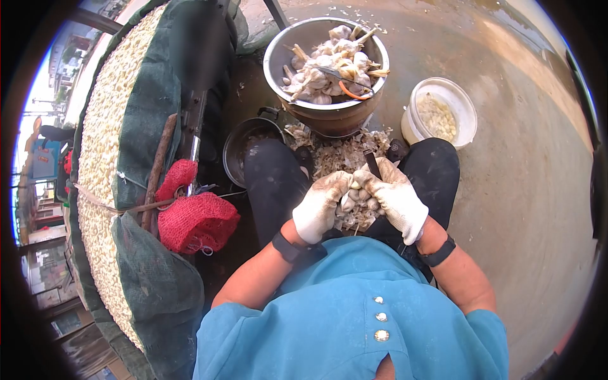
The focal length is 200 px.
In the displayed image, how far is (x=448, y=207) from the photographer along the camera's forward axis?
0.325m

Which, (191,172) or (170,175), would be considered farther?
(191,172)

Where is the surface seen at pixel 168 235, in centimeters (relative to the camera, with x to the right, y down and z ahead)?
(-28.7, 8.4, 30.9)

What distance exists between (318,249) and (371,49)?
524 millimetres

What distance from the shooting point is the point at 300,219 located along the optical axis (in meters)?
0.295

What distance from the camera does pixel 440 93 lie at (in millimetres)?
572

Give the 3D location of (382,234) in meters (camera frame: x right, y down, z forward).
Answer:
(0.158, 0.088, 0.401)

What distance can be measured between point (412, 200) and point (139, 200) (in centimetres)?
53.0

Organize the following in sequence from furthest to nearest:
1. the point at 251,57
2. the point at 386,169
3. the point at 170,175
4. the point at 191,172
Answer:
the point at 251,57 > the point at 191,172 > the point at 170,175 > the point at 386,169

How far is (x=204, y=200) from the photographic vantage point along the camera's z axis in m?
0.377

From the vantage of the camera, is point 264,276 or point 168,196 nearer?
point 264,276

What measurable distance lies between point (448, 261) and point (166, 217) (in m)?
0.517

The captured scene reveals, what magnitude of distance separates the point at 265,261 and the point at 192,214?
0.181 m

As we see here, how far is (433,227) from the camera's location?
24.6 cm

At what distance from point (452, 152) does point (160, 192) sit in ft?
2.027

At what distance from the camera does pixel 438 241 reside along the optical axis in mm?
239

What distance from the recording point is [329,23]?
1.280 ft

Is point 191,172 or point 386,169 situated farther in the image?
point 191,172

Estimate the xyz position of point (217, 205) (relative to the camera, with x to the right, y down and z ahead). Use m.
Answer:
(-0.208, 0.027, 0.401)

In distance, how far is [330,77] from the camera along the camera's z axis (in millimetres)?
406

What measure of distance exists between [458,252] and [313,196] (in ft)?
0.839

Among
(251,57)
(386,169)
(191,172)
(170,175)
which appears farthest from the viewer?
(251,57)

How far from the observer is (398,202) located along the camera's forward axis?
0.254 metres
